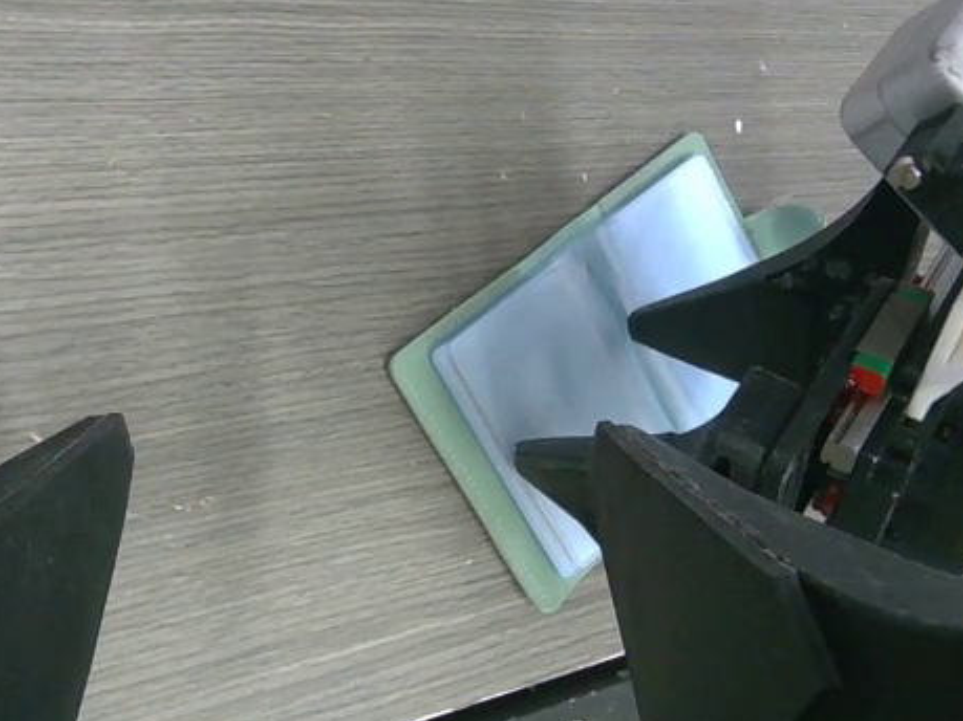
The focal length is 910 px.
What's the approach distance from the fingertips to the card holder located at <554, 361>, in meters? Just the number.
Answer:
0.111
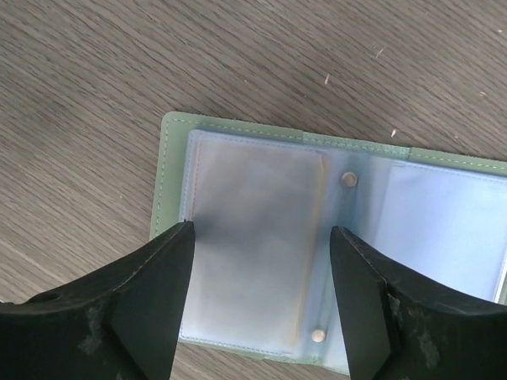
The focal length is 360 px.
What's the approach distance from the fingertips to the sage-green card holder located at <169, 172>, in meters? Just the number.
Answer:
0.026
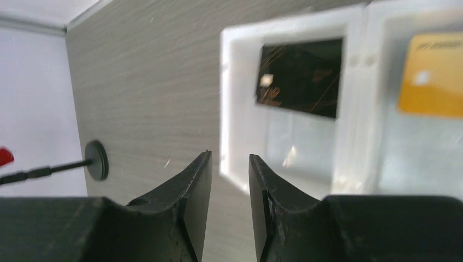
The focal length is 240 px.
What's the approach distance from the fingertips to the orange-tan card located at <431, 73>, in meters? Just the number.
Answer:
0.050
